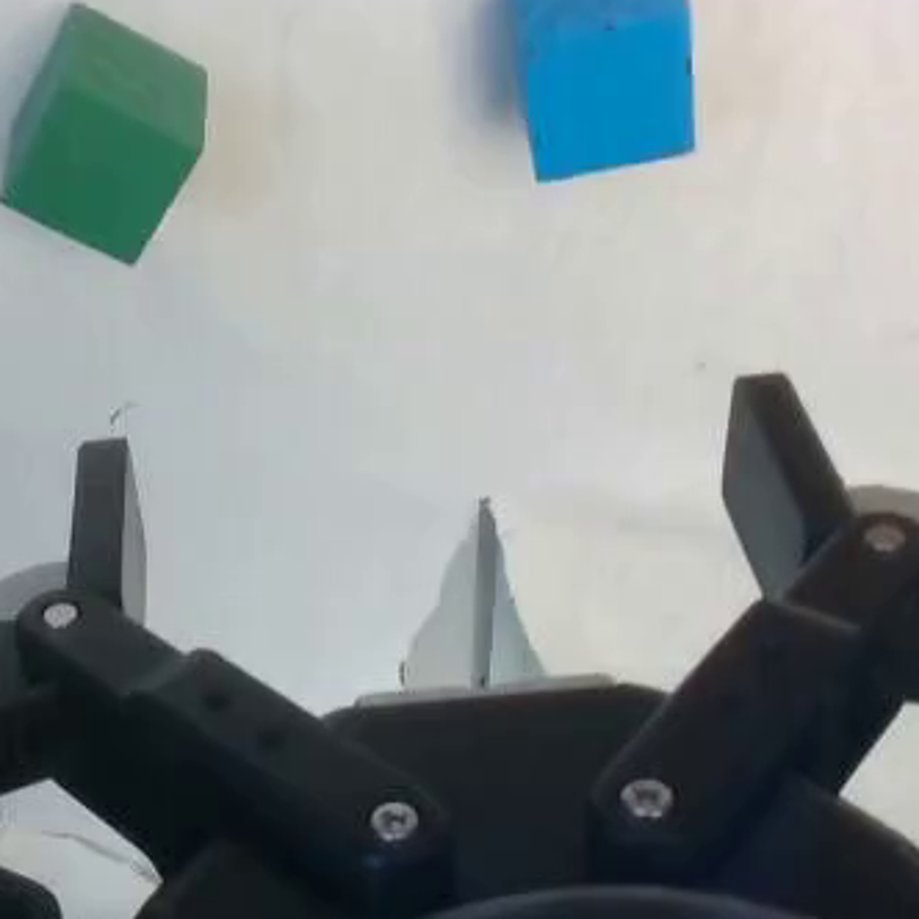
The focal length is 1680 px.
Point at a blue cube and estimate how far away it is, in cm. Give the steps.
Location: (604, 76)
Endpoints: (515, 85), (692, 71)
Apparent size = sqrt((692 - 515)**2 + (85 - 71)**2) = 178 px
Physical size ~ 5.2 cm
Depth = focal length * physical size / apparent size = 1680 * 5.2 / 178 = 49.1 cm
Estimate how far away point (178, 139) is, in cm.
52.8
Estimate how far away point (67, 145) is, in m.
0.529
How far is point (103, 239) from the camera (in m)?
0.554
